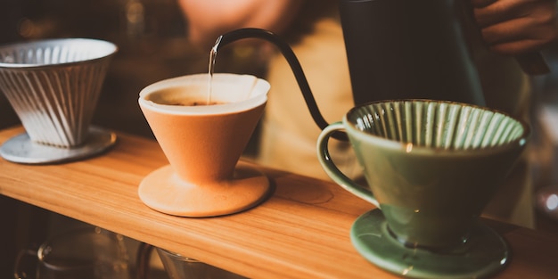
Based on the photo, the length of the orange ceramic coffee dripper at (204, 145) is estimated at 11.7 cm.
